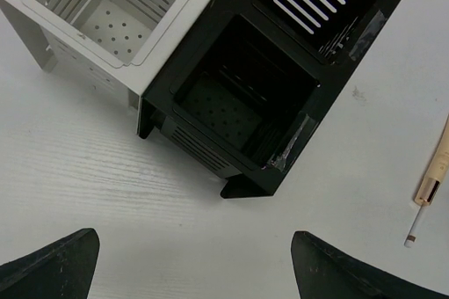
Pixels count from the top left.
Aligning the TCP with the beige tube at pixel 442,152 requires a shift to the right.
Along where the gripper points, the separation between its tips and the beige tube at pixel 442,152 is 21.2 cm.
